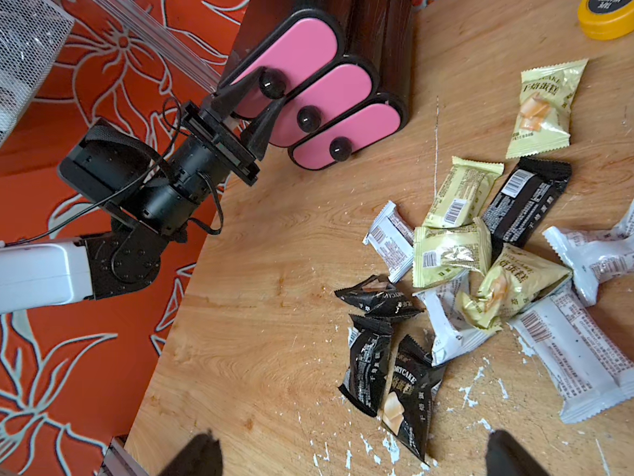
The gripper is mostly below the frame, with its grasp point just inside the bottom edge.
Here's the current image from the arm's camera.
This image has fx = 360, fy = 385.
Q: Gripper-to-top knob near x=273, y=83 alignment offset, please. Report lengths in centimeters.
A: left 9.1, up 5.7
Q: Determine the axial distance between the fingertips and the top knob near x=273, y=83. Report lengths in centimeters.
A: 38.1
